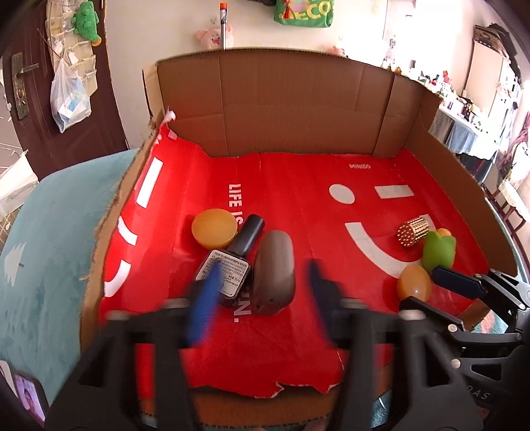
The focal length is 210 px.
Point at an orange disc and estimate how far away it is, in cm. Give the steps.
Location: (214, 228)
Edges: (191, 231), (237, 226)
Size in the image = √((237 - 191)² + (231 - 226)²) = 46 px
Actual size ≈ 3.8 cm
Depth = focal length · actual size / size in the image = 210 · 3.8 / 46 = 17.3 cm
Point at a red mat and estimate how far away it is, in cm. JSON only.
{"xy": [298, 206], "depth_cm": 20.2}
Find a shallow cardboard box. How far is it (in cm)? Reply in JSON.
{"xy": [298, 106], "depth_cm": 21.5}
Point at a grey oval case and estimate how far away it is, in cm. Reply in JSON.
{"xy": [273, 272], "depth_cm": 11.3}
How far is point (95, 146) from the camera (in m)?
0.763
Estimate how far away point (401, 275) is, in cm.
13.7
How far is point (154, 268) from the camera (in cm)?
12.9
